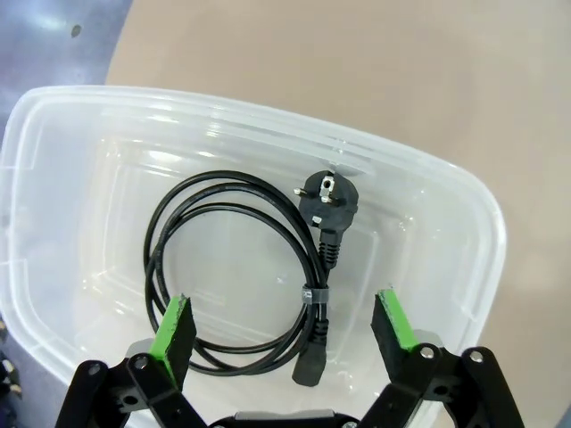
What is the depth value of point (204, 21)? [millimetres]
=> I'd estimate 258 mm.
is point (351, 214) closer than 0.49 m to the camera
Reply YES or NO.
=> YES
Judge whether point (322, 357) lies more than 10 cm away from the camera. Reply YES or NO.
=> YES
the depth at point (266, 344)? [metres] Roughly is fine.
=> Depth: 0.25 m.
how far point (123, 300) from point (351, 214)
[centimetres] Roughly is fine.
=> Roughly 23 cm.
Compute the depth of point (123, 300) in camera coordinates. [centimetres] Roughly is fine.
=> It's 29 cm away.
